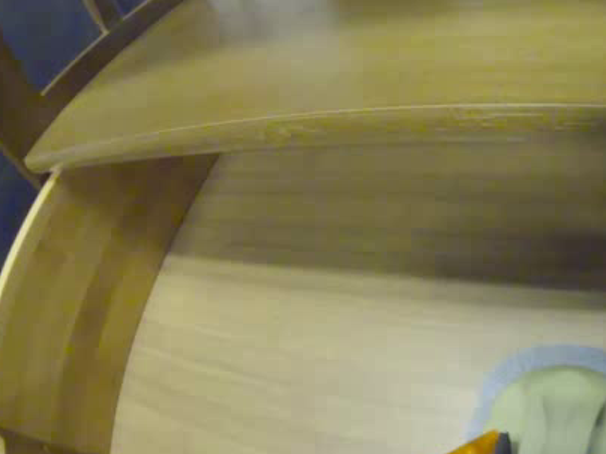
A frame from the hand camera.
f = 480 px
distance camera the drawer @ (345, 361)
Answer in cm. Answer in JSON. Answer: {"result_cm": 20.7}
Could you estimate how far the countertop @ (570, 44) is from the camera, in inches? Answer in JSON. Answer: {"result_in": 4.1}
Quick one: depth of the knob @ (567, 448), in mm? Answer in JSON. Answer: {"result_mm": 104}
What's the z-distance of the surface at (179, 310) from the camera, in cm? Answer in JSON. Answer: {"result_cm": 28.3}
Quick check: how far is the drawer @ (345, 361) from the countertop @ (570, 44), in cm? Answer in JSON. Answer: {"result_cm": 16.8}
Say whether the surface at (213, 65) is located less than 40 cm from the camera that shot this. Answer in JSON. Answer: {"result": true}
